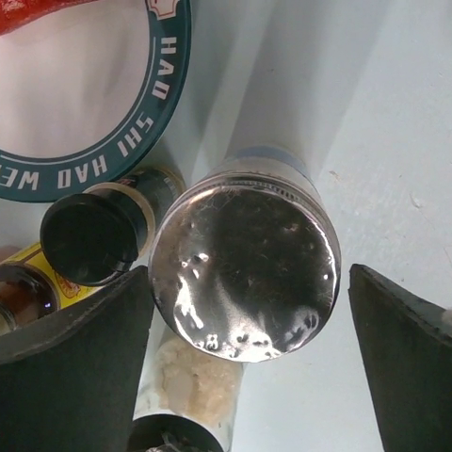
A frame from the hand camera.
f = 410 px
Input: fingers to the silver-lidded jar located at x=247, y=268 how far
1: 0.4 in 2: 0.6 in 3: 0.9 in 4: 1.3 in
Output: 4: 1.3 in
